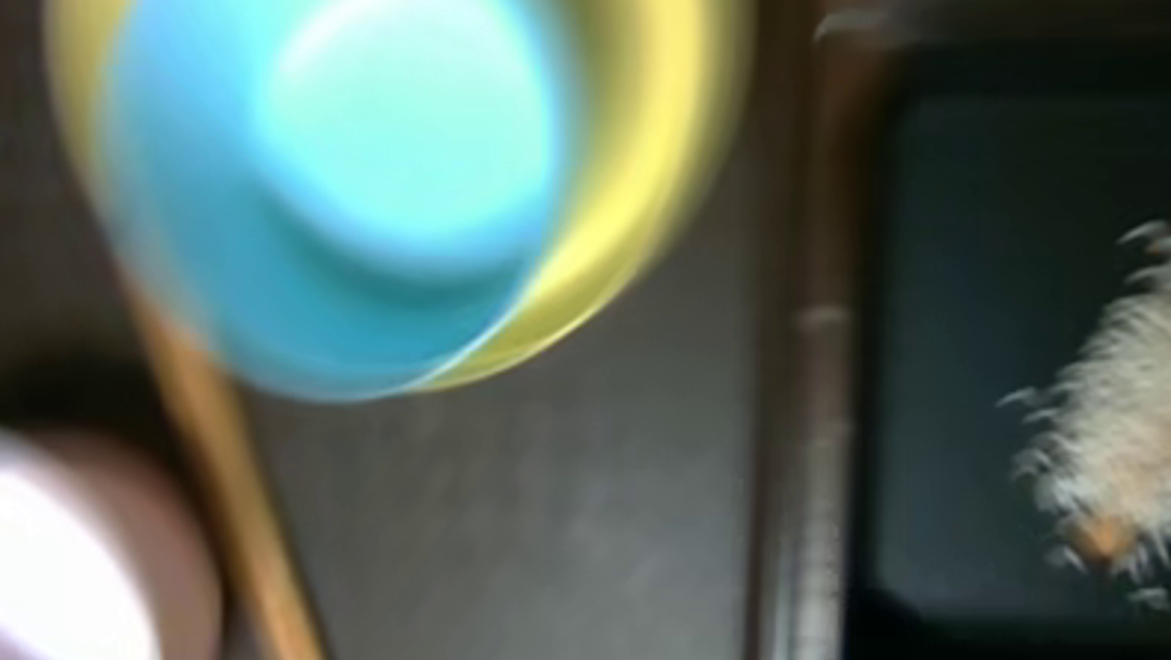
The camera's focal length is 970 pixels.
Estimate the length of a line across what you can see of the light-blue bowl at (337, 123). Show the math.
True span ~ 12.0 cm
Edges: (99, 142), (578, 142)
Apparent span = 578 - 99 = 479 px
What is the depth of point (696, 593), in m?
0.297
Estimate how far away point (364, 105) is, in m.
0.276
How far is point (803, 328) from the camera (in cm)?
27.3
